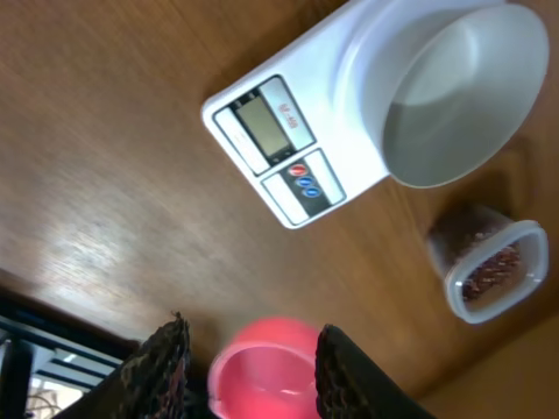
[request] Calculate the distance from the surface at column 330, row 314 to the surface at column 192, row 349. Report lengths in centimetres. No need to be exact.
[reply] Close to 18 centimetres.
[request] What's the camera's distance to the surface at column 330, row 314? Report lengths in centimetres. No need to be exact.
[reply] The camera is 50 centimetres from the surface at column 330, row 314.
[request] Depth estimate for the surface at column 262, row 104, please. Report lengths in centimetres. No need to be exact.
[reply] Roughly 27 centimetres from the viewpoint.
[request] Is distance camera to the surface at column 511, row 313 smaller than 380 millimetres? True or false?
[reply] False
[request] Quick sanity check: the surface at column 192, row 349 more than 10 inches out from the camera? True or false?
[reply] True
